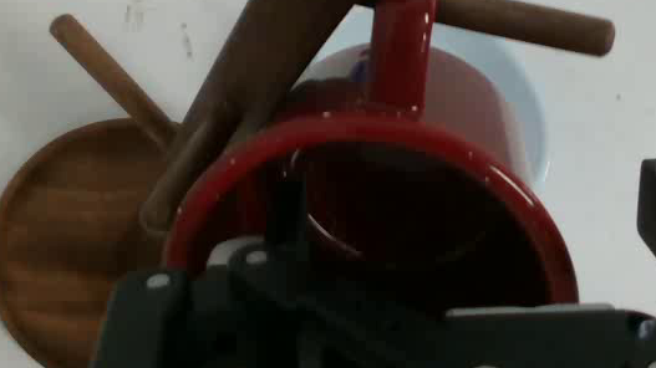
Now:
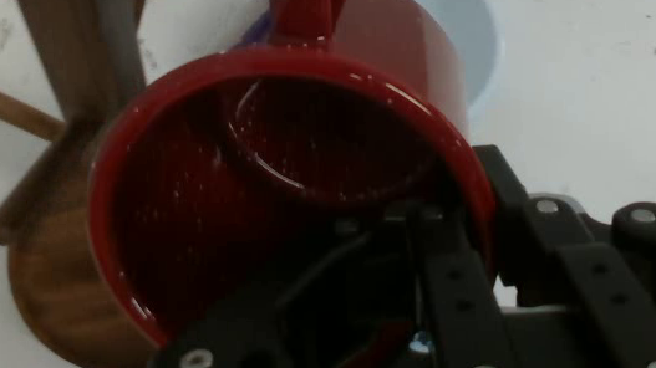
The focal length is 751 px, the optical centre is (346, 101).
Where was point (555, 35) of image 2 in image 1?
[566, 167]
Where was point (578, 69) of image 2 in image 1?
[578, 206]
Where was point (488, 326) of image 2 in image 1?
on the gripper
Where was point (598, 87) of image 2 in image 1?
[591, 231]
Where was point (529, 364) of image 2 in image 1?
on the gripper
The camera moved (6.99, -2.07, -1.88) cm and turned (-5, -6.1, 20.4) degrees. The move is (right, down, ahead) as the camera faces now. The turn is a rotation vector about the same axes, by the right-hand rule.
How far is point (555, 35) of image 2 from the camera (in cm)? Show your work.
Same point in image 1: (566, 167)
Lens distortion: small
Corrected for the turn = (566, 167) rotated by (5, 6.1, -20.4) degrees = (653, 5)
Parallax in x = 653 - 555 = 98 px
Pixels from centre = 653 - 346 = 307 px
Depth = (focal length · move right - pixels from centre · move ahead) / parallax = (751 · 6.99 - 307 · (-1.88)) / 98 = (5249.49 - (-577.16)) / 98 = 5826.65 / 98 = 59.5 cm
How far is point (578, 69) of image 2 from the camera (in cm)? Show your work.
Same point in image 1: (578, 206)
Lens distortion: small
Corrected for the turn = (578, 206) rotated by (5, 6.1, -20.4) degrees = (678, 39)
Parallax in x = 678 - 578 = 100 px
Pixels from centre = 678 - 346 = 332 px
Depth = (focal length · move right - pixels from centre · move ahead) / parallax = (751 · 6.99 - 332 · (-1.88)) / 100 = (5249.49 - (-624.16)) / 100 = 5873.65 / 100 = 58.7 cm
